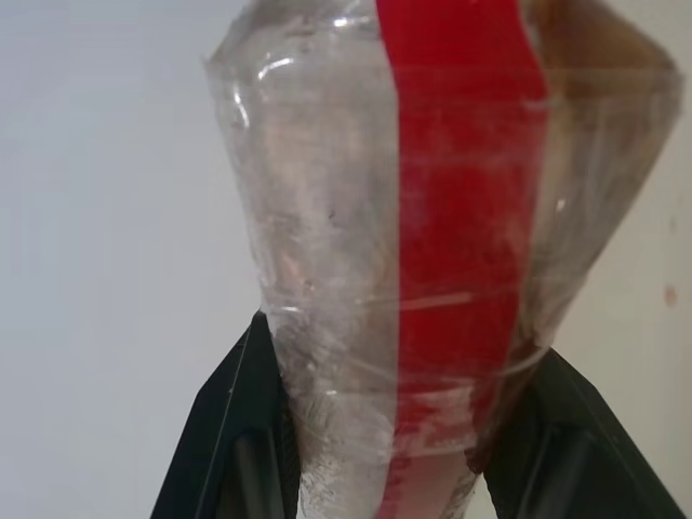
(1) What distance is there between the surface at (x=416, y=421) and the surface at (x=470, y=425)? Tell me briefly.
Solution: Just about 9 millimeters.
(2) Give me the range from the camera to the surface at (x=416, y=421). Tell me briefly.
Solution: Roughly 62 millimeters.
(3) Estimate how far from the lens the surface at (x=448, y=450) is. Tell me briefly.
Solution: The surface at (x=448, y=450) sits about 67 millimeters away.
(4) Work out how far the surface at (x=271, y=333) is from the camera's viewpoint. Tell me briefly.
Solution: The surface at (x=271, y=333) sits about 68 millimeters away.
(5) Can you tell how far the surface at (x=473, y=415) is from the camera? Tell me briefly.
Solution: 64 millimeters.
